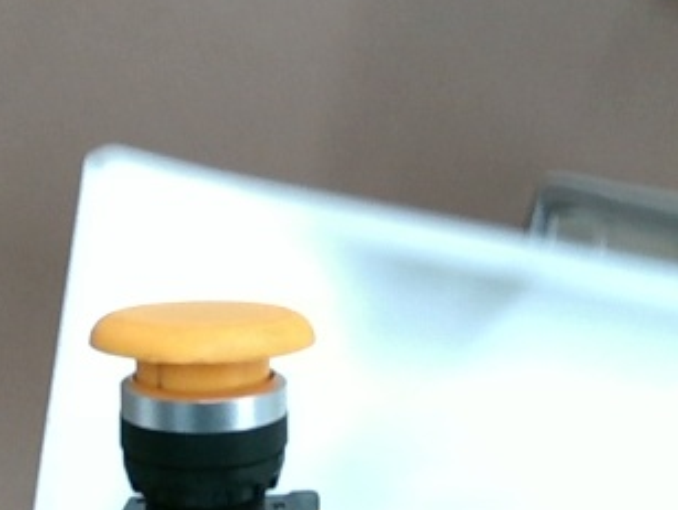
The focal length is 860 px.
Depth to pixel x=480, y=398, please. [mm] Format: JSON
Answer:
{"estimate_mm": 266}
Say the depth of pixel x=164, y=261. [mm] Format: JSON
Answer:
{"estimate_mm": 250}
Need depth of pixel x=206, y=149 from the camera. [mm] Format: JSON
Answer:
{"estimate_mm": 451}
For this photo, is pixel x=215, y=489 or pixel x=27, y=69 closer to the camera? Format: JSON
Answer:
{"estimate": "pixel x=215, y=489"}
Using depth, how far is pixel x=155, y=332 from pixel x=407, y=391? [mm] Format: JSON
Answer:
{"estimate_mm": 135}
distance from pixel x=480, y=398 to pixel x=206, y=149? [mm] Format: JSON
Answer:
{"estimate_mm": 239}
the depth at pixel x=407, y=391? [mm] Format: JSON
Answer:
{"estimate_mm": 266}
